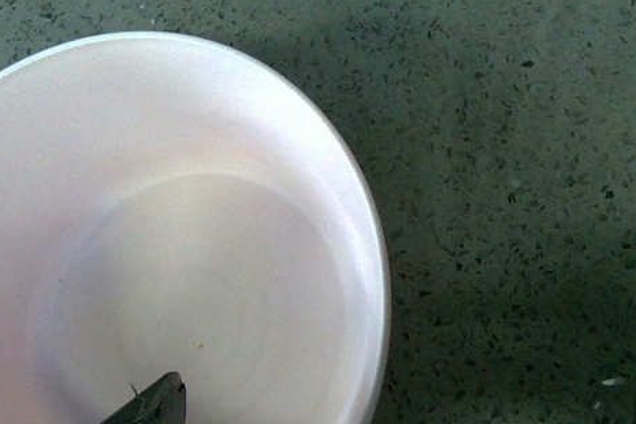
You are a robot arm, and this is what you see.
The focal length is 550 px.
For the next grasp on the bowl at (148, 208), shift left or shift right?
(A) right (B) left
B
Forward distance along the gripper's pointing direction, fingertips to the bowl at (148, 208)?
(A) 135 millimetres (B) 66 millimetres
B
